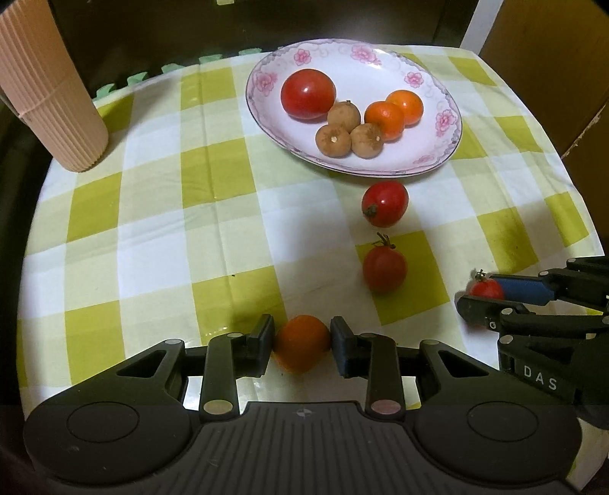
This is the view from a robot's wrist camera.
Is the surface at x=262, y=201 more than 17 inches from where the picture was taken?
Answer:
Nope.
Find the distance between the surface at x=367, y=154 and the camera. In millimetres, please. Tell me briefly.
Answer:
The range from the camera to the surface at x=367, y=154 is 194 millimetres.
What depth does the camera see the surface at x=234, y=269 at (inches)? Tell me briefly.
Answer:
The camera is separated from the surface at x=234, y=269 by 7.0 inches.
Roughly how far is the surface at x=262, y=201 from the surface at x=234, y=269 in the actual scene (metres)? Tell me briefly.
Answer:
The 3D distance between the surface at x=262, y=201 and the surface at x=234, y=269 comes to 0.053 metres.
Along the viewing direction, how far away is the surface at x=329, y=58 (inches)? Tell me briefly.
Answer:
The surface at x=329, y=58 appears at a camera distance of 9.3 inches.
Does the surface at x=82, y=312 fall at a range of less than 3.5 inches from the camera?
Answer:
Nope.
